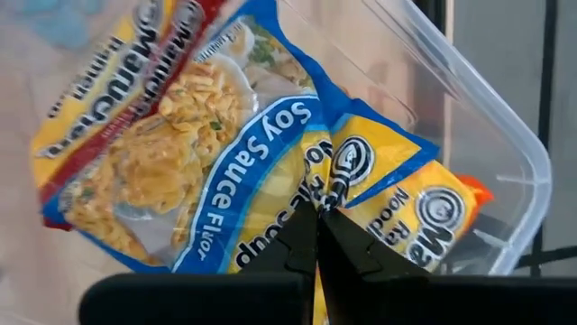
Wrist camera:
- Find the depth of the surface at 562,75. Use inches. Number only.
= 52.6
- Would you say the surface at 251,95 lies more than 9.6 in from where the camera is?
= No
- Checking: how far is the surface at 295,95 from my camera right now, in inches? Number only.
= 4.9
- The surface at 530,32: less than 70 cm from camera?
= No
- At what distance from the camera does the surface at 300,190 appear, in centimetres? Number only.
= 11.8
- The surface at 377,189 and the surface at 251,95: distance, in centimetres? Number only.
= 6.9
